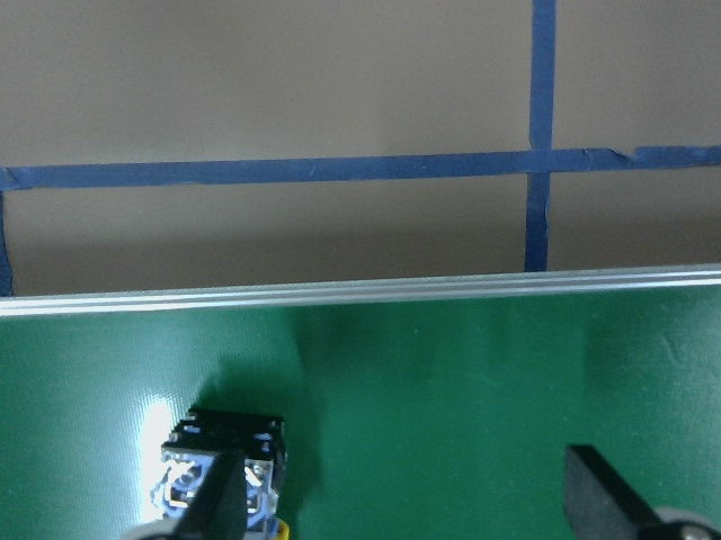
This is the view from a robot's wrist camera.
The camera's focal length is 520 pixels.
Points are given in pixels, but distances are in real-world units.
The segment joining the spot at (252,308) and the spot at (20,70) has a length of 15.8cm.
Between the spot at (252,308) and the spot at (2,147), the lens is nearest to the spot at (252,308).
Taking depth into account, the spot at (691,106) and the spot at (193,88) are 21.7cm apart.
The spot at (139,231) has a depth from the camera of 23.6cm.
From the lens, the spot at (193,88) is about 22.6cm away.
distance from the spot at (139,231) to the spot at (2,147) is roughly 6.9cm
